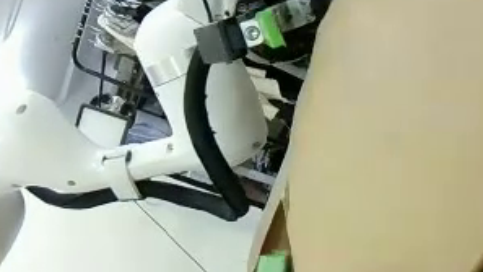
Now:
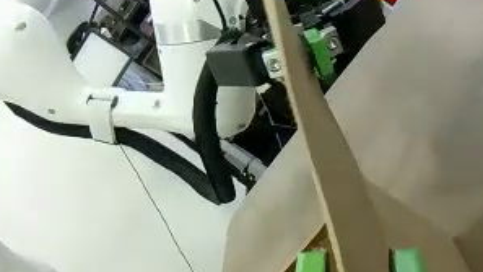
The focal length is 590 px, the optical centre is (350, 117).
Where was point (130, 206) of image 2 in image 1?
[174, 260]
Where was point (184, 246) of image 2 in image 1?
out of view
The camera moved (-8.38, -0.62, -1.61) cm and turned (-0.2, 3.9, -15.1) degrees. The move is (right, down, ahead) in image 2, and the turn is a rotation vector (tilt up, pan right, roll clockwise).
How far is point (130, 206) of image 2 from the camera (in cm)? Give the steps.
Same point in image 1: (174, 260)
Lens distortion: too large to triangulate
Estimated depth ~ 172.5 cm
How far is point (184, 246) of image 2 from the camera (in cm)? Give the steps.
Same point in image 1: out of view, so can't triangulate
Estimated depth ~ 175.7 cm
